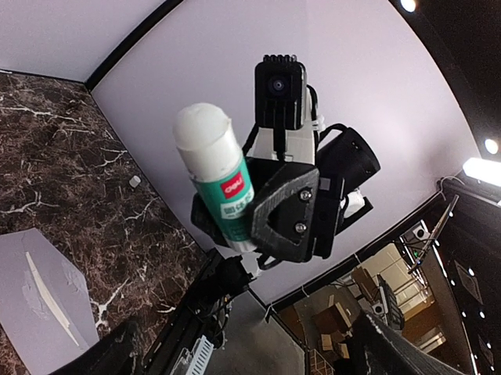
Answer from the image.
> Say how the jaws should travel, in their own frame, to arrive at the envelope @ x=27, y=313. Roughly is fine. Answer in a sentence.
Expressed in the hand's own frame, the displacement to the envelope @ x=27, y=313 is 12 inches to the left, 7 inches down and 4 inches forward.
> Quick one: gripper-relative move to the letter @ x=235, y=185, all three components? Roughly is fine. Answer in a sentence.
Seen from the gripper's frame, the fingertips reach the letter @ x=235, y=185 by moving 0 inches to the left, 2 inches up and 1 inch forward.
